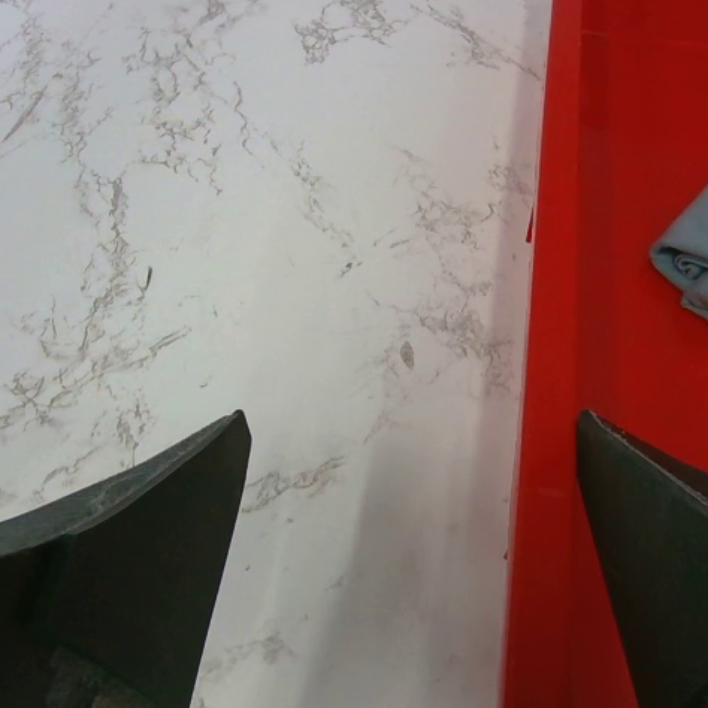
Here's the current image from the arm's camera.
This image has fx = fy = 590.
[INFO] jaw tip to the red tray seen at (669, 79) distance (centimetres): 31.9
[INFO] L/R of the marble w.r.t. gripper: left
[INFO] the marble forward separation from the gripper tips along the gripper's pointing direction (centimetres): 17.0
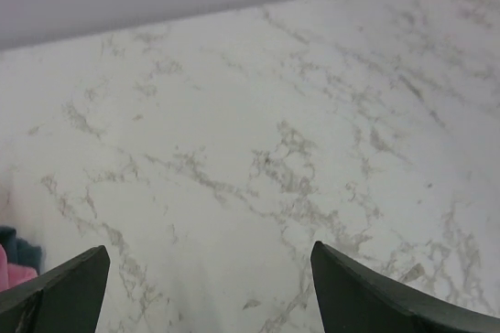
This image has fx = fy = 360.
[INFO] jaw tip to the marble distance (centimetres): 21.9
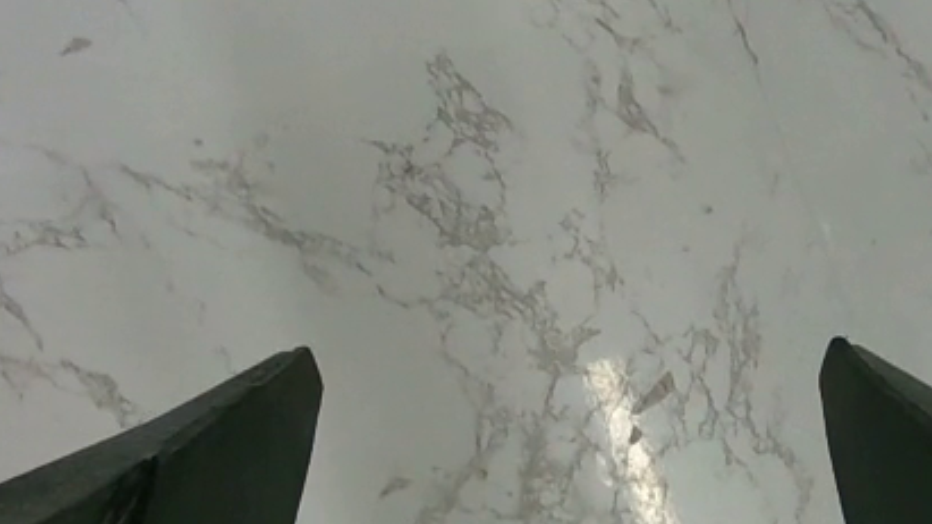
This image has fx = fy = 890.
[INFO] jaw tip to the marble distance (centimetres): 29.3
